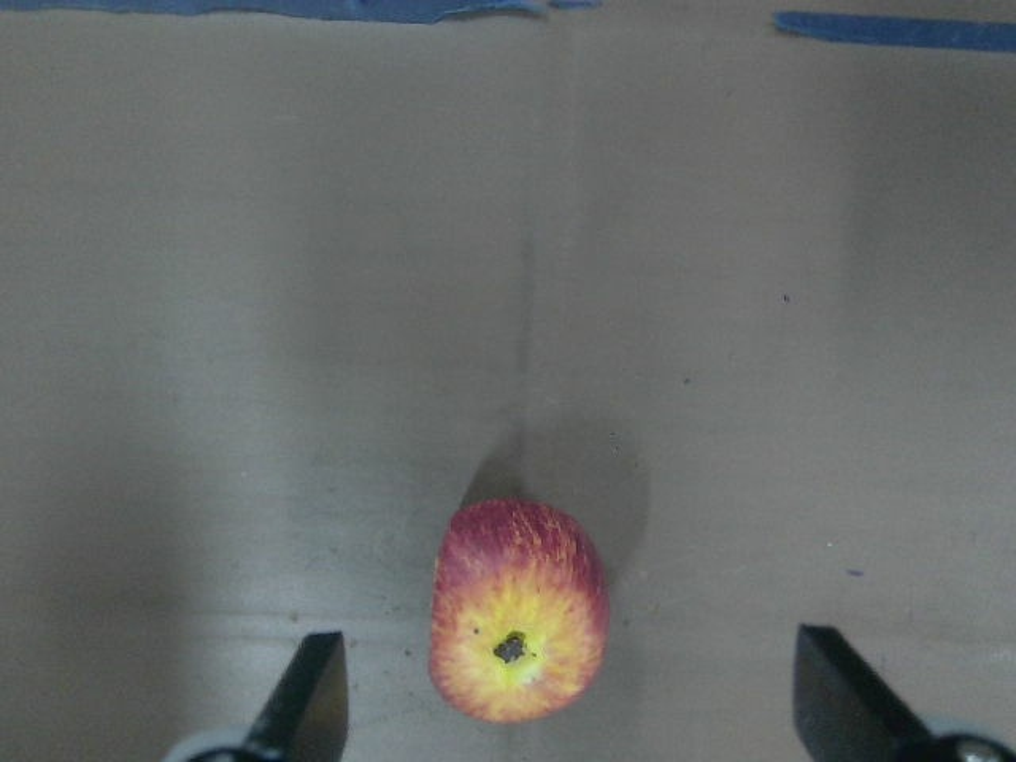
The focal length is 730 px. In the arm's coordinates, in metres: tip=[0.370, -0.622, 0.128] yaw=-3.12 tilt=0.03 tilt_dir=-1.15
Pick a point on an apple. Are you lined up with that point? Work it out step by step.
Apple: at (519, 611)
Spot straight below the gripper: (553, 549)
Offset right in the image ≈ -0.011 m
Offset up in the image ≈ -0.017 m
Image right, in the arm's axes = (cos(yaw), sin(yaw)) = (cos(-3.12), sin(-3.12)) = (-1.000, -0.022)
Image up, in the arm's axes = (-sin(yaw), cos(yaw)) = (0.022, -1.000)
Move = offset right × image right + offset up × image up = -0.011 × (-1.000, -0.022) + (-0.017) × (0.022, -1.000) = (0.011, 0.017) m
Target = tip + move = (0.370, -0.622) + (0.011, 0.017) = (0.381, -0.605) m
Length of the move = √(0.011² + 0.017²) = 0.02025 m
Lined up (within 0.02 m)? 0.02025 ≥ 0.02, so no
